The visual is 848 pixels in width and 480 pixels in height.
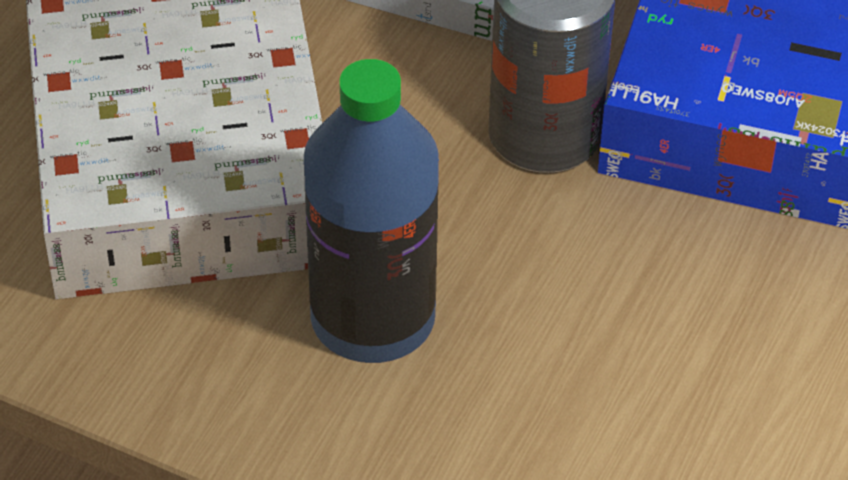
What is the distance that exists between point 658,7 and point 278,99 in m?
0.228

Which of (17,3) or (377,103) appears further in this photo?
(17,3)

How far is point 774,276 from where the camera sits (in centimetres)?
130.2

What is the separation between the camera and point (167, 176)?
1.269 meters

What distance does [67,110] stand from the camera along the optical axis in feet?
4.264

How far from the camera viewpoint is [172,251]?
1271 mm

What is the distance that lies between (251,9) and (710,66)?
0.868ft

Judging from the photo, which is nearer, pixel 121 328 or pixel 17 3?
pixel 121 328

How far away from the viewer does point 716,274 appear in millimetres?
1302

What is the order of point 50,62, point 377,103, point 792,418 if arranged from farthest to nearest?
1. point 50,62
2. point 792,418
3. point 377,103

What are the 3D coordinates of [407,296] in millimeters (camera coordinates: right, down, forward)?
(-9, 29, 1226)

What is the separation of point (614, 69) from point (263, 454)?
13.51 inches

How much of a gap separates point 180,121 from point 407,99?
156 millimetres

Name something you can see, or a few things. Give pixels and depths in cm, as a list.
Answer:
- box (170, 139): 128.6 cm

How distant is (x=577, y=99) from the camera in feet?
4.274

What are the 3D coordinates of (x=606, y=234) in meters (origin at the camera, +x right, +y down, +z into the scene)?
(0.103, -0.003, 1.320)

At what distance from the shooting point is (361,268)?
1200mm

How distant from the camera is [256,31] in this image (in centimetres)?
134.1
